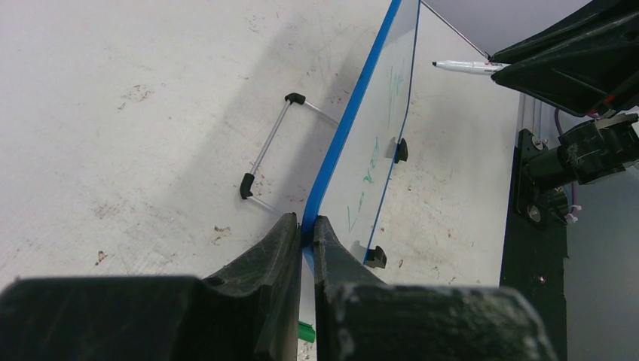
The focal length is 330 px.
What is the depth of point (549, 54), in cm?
24.0
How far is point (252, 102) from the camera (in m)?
0.373
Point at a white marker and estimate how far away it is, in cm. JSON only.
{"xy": [478, 68], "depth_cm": 25.9}
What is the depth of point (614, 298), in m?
0.537
